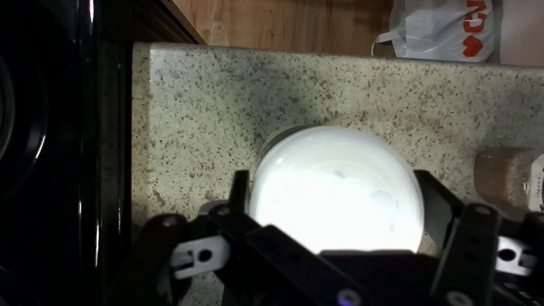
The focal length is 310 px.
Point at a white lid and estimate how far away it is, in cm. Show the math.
Location: (337, 191)
Endpoints: (252, 190), (419, 188)
Size in the image = √((419 - 252)² + (190 - 188)²) = 167 px
Actual size ≈ 8.2 cm
Depth = focal length × actual size / size in the image = 310 × 8.2 / 167 = 15.2 cm
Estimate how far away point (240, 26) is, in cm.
114.9
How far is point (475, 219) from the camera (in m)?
0.112
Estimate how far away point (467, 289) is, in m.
0.072
